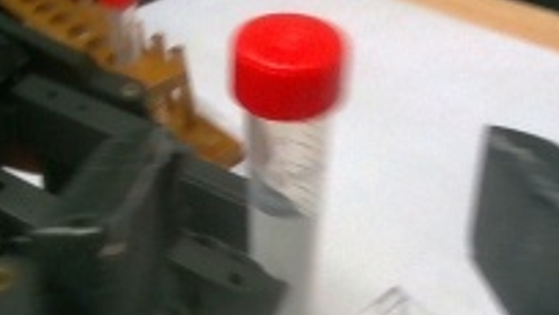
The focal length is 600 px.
Pixel x=393, y=17 appears at a camera distance of 55.1 cm.
The tube at pixel x=289, y=127 appears at a camera distance of 10.8 cm.
Pixel x=138, y=176 appears at a camera distance of 8.2 cm.
Pixel x=368, y=280 appears at a camera distance of 31.7 cm.
Pixel x=78, y=149 appears at a camera distance of 16.5 cm.
Pixel x=209, y=302 appears at a camera distance of 13.6 cm.
The distance from the camera to pixel x=439, y=127 is 41.4 cm.
The distance from the camera to pixel x=234, y=212 is 15.3 cm.
